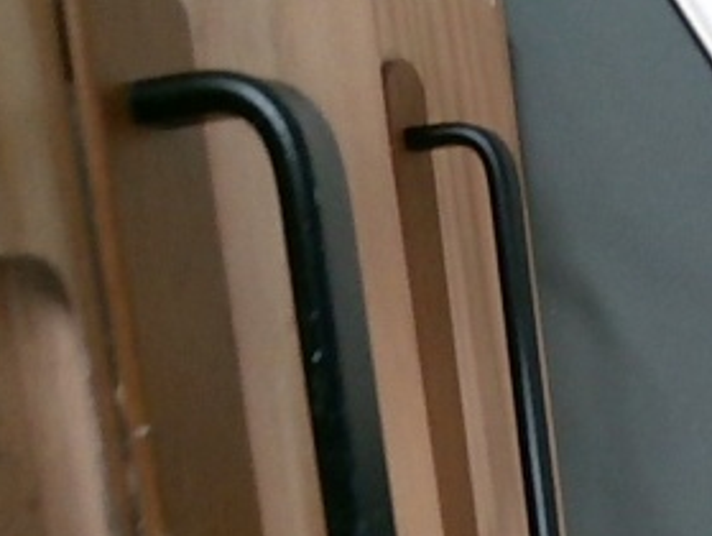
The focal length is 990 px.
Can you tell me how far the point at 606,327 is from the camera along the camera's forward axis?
41.3cm

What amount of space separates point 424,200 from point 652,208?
140 mm

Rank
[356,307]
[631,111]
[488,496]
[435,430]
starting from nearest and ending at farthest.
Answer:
[356,307] < [435,430] < [488,496] < [631,111]

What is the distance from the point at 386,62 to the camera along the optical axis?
29.9cm

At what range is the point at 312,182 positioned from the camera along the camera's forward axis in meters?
0.172

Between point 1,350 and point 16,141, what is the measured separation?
3.1 cm

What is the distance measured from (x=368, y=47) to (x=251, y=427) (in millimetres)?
131

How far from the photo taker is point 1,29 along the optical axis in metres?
0.159

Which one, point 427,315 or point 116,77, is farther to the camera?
point 427,315

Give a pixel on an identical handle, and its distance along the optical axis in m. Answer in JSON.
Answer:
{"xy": [524, 381], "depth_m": 0.311}

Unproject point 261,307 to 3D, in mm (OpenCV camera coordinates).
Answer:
(-19, 8, 211)

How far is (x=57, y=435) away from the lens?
16.4cm

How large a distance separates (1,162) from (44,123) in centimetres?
1.2

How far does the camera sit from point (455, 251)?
32.4 cm

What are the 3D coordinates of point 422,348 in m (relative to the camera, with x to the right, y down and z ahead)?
(0.020, 0.024, 0.291)

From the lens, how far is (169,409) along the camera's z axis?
178 mm

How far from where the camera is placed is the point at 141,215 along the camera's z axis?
0.179 metres

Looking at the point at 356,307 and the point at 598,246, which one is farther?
the point at 598,246
